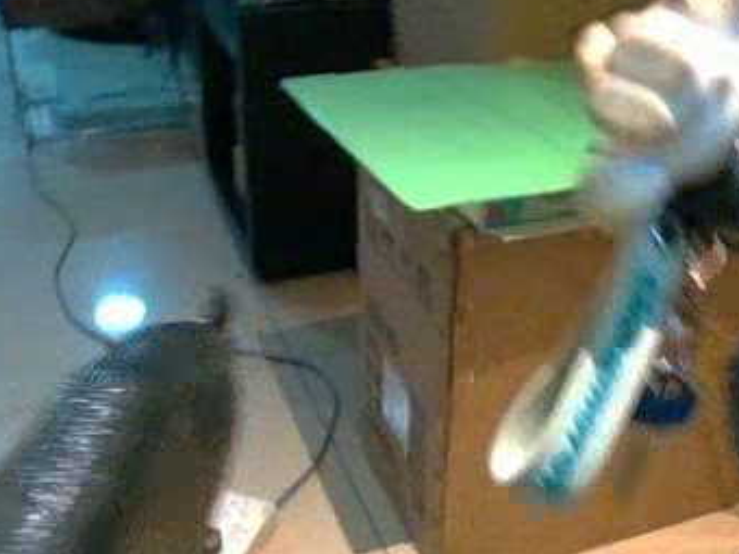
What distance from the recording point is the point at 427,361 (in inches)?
37.50

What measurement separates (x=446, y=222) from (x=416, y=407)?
251 millimetres

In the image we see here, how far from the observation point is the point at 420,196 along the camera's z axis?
0.77m

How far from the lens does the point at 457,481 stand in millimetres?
950

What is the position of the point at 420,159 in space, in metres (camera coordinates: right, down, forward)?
(0.050, -0.111, 0.842)

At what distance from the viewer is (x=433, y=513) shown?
99.8cm

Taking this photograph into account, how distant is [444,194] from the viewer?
77.4cm

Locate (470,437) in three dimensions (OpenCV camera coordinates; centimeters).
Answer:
(10.7, 17.1, 92.5)

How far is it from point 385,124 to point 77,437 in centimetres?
86.8

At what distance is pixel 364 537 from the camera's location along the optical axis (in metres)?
1.09

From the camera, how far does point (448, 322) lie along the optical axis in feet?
2.89

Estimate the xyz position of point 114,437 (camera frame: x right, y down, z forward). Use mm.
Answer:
(-21, 13, 72)

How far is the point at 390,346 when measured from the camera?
105.8cm

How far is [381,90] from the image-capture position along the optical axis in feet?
3.35
